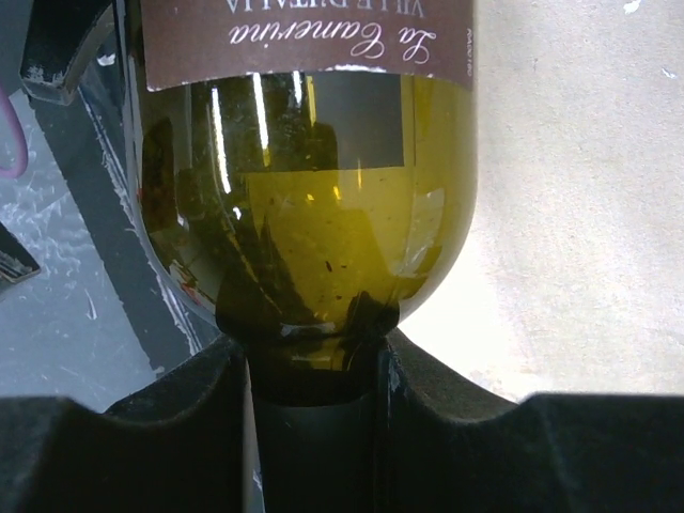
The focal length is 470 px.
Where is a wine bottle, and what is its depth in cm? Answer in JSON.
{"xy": [306, 170], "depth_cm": 7.7}
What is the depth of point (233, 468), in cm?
8.1
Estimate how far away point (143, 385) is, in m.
0.381
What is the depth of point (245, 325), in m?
0.096
